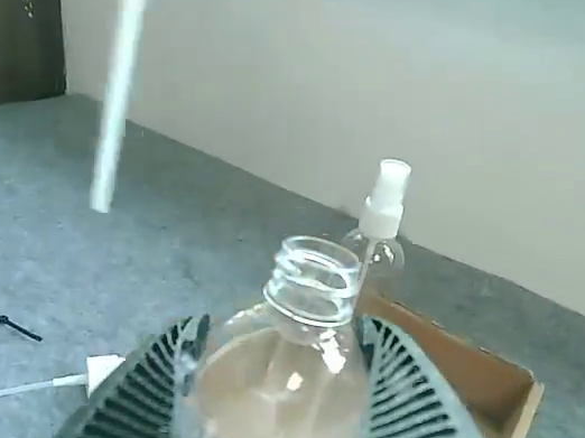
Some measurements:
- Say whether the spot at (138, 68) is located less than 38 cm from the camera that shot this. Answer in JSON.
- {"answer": false}
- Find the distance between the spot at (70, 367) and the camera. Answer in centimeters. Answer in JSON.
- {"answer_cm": 30.4}
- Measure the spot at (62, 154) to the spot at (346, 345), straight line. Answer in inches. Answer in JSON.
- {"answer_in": 20.6}
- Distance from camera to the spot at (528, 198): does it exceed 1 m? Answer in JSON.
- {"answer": false}
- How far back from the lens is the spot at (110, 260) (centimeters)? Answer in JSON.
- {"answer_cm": 40.2}
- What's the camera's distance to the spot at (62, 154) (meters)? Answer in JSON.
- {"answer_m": 0.554}
